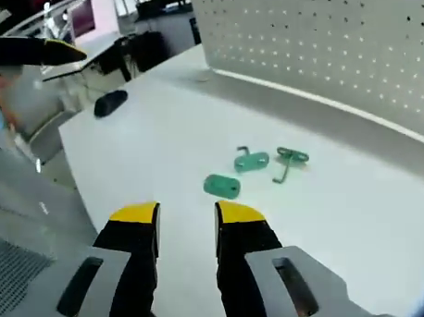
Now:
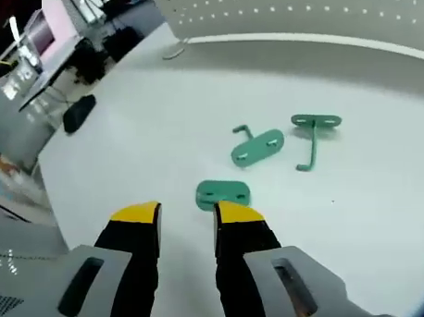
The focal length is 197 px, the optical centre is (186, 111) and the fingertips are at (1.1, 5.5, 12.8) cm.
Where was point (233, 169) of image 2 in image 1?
[232, 171]
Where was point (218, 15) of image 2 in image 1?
[246, 60]
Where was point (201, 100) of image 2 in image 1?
[217, 121]
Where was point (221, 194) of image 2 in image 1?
[222, 185]
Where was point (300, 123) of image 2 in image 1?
[282, 153]
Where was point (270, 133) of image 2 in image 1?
[261, 154]
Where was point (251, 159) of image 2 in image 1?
[245, 167]
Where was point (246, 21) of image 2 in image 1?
[265, 71]
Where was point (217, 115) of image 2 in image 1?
[224, 135]
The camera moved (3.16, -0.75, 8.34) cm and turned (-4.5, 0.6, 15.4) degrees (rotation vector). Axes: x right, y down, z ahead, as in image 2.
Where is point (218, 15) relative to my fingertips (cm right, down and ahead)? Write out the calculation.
Same point in image 1: (246, 60)
Lens distortion: too large to triangulate
Estimated depth ≈ 28.3 cm
Right of the camera ≈ 5.1 cm
Down from the camera ≈ -15.3 cm
From the fingertips = (right, down, depth) - fingertips = (5.1, -15.3, 28.3) - (1.1, 5.5, 12.8) = (4.0, -20.8, 15.5) cm
Between the fingers? no
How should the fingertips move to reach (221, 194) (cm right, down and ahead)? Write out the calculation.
Same point in image 1: (222, 185)
Lens distortion: small
Without the rotation = (222, 185) rotated by (4.5, -0.6, -15.4) degrees = (235, 156)
Disparity in y = 156 - 194 = -38 px
Pixels from centre = 156 - 111 = 45 px
Depth = (focal length × move down - pixels from centre × move ahead) / disparity = (197 × (-0.75) - 45 × 8.34) / (-38) = (-147.75 - 375.3) / (-38) = -523.05 / (-38) = 13.8 cm
Right of the camera ≈ 2.6 cm
Down from the camera ≈ 6.3 cm
From the fingertips = (right, down, depth) - fingertips = (2.6, 6.3, 13.8) - (1.1, 5.5, 12.8) = (1.5, 0.8, 1.0) cm
Between the fingers? maybe
